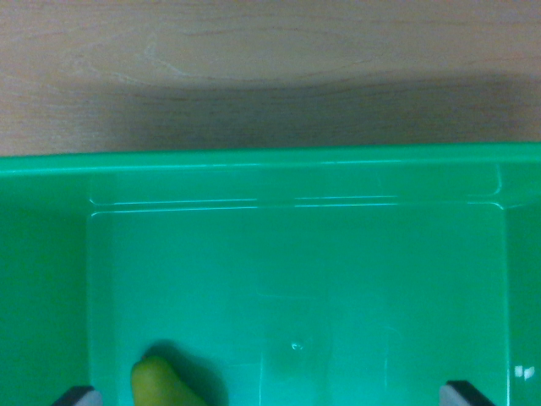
The camera depth at point (76, 161) is 30.7 cm.
The depth of point (155, 310) is 42.9 cm.
Along the camera's viewing axis, point (333, 25) is 43.0 cm out.
Between point (405, 47) and point (42, 184), the one lying at greater depth is point (405, 47).
From where the picture was taken, point (334, 358) is about 42.7 cm away.
In this image, the depth of point (394, 42) is roughly 43.0 cm.
Measured point to point, point (76, 161) and point (155, 310) are 16.7 cm apart.
